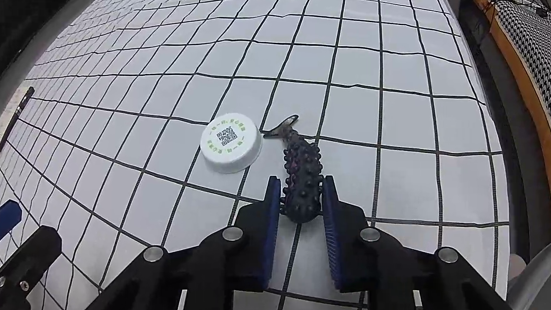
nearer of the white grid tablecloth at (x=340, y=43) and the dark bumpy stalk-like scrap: dark bumpy stalk-like scrap
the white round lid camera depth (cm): 15.2
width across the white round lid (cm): 3.8
